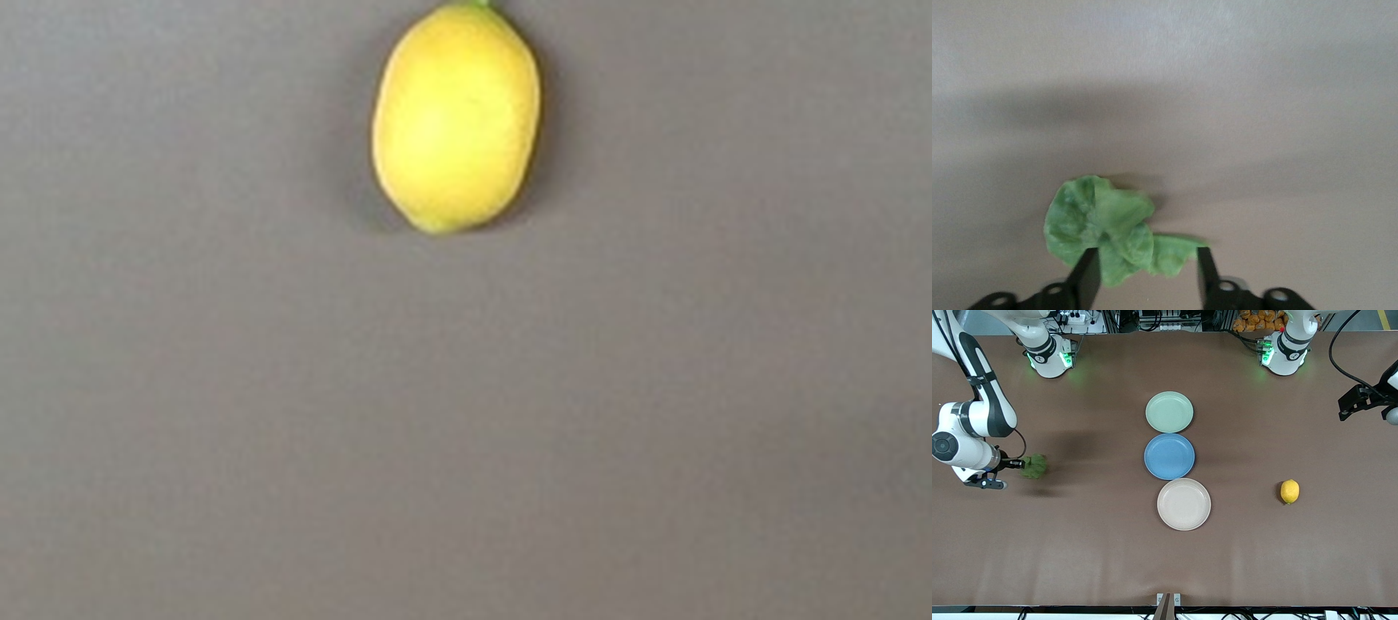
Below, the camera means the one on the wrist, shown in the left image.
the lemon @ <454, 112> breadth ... 0.063 m
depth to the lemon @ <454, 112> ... 0.572 m
